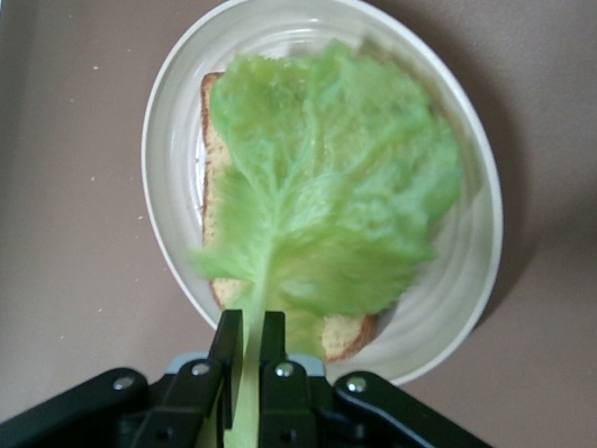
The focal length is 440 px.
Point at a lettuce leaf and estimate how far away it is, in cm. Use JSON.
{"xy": [341, 180], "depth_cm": 16.9}
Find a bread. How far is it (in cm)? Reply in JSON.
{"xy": [345, 334], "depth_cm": 20.2}
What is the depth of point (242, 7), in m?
0.20
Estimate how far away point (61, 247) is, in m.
0.40
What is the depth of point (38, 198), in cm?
40.7
